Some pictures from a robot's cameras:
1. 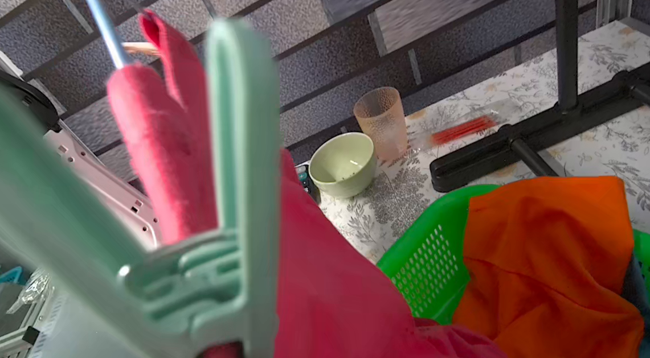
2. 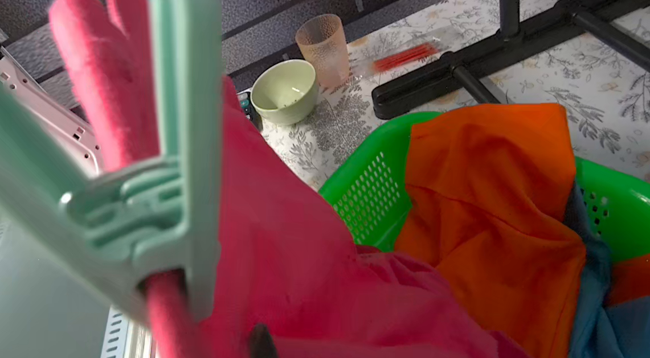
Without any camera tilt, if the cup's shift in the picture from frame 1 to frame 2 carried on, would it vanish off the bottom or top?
Top
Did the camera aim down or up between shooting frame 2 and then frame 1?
Up
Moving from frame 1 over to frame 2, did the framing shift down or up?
Down
